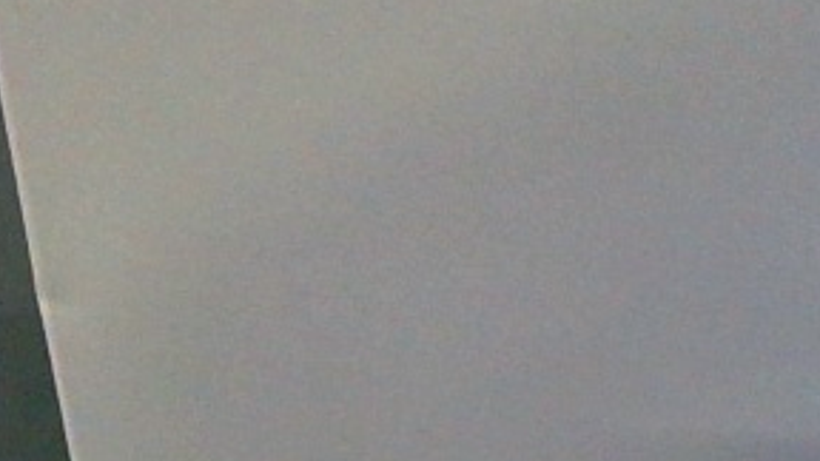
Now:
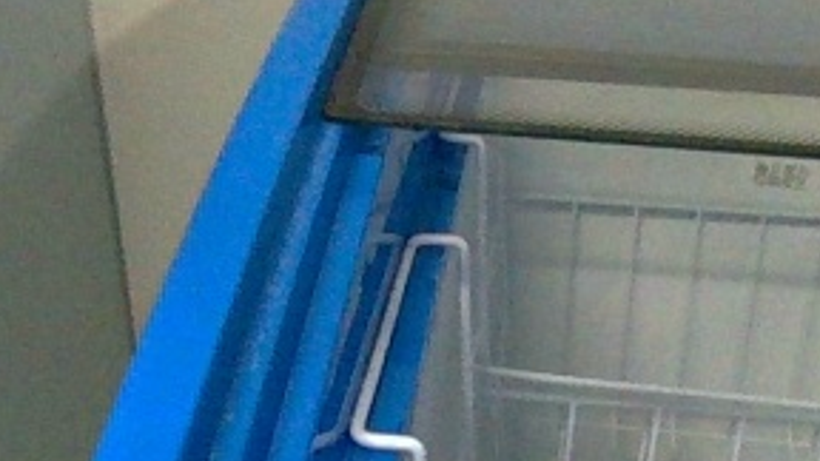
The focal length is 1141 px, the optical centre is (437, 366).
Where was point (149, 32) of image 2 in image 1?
out of view
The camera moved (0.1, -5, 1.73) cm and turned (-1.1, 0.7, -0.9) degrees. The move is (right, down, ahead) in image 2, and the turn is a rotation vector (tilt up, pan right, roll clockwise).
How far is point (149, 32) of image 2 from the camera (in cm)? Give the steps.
Match in image 1: out of view, so can't triangulate
Depth: about 79.3 cm
